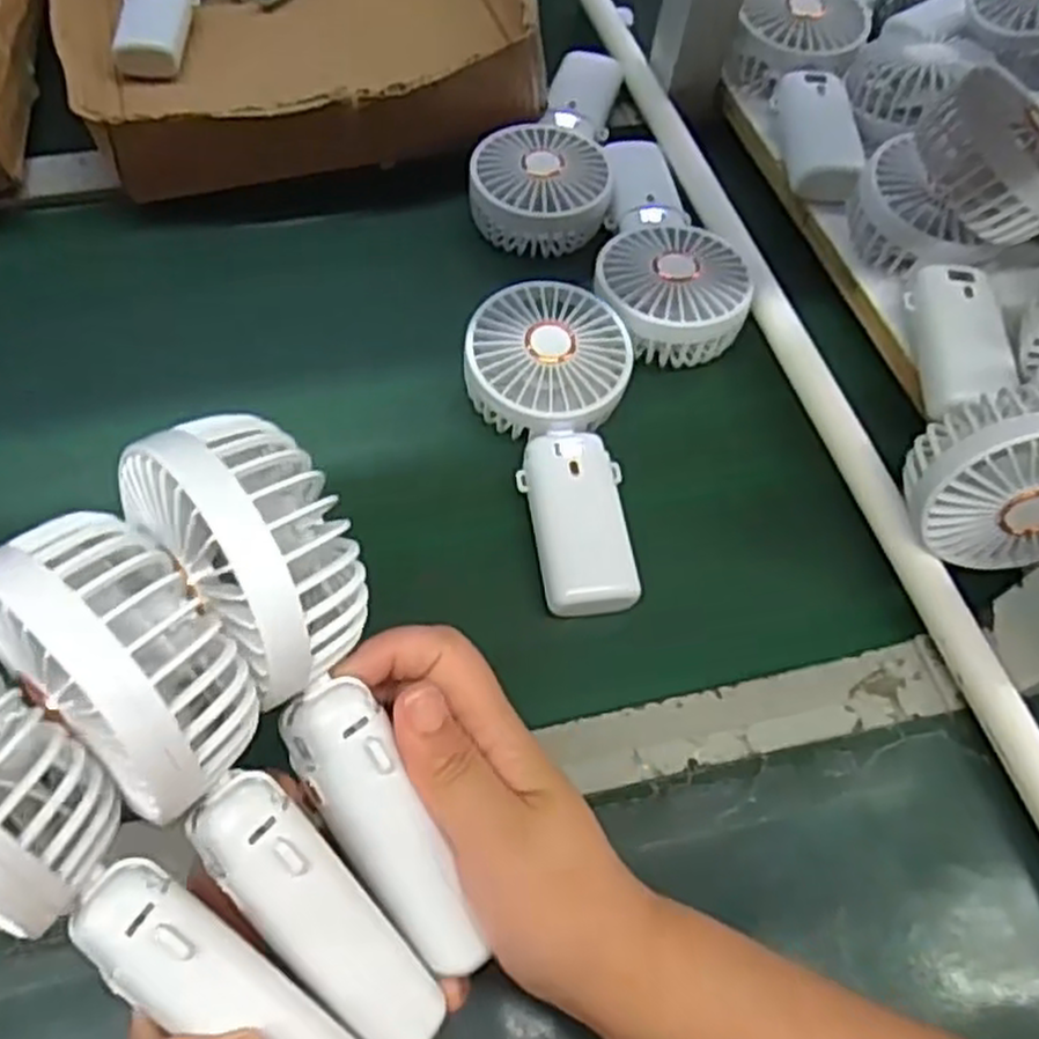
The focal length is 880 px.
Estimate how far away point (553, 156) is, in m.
0.563
